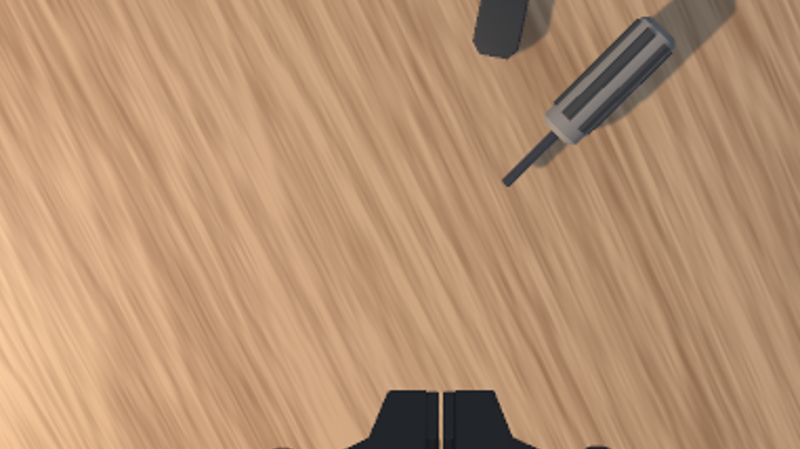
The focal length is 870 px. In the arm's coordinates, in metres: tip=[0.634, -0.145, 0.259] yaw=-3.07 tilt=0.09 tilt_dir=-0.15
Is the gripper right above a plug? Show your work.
Plug: pixel (502, 13)
Going straight down, the gripper lands at: (496, 125)
Offset right in the image: about 0.003 m
Offset up in the image: about 0.059 m
Image right, in the arm's axes = (cos(yaw), sin(yaw)) = (cos(-3.07), sin(-3.07)) = (-0.997, -0.072)
Image up, in the arm's axes = (-sin(yaw), cos(yaw)) = (0.072, -0.997)
Move = offset right * image right + offset up * image up = 0.003 * (-0.997, -0.072) + 0.059 * (0.072, -0.997) = (0.001, -0.059) m
New position = tip + move = (0.634, -0.145) + (0.001, -0.059) = (0.635, -0.204) m
Length of the move = sqrt(0.001^2 + (-0.059)^2) = 0.059 m
Lined up (within 0.02 m)? 0.059 >= 0.02, so no
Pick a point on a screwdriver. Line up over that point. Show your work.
Screwdriver: pixel (601, 89)
Going straight down, the gripper lands at: (496, 125)
Offset right in the image: about 0.053 m
Offset up in the image: about 0.022 m
Image right, in the arm's axes = (cos(yaw), sin(yaw)) = (cos(-3.07), sin(-3.07)) = (-0.997, -0.072)
Image up, in the arm's axes = (-sin(yaw), cos(yaw)) = (0.072, -0.997)
Move = offset right * image right + offset up * image up = 0.053 * (-0.997, -0.072) + 0.022 * (0.072, -0.997) = (-0.051, -0.026) m
New position = tip + move = (0.634, -0.145) + (-0.051, -0.026) = (0.583, -0.171) m
Length of the move = sqrt((-0.051)^2 + (-0.026)^2) = 0.057 m
Lined up to begin with (within 0.02 m)? 0.057 >= 0.02, so no
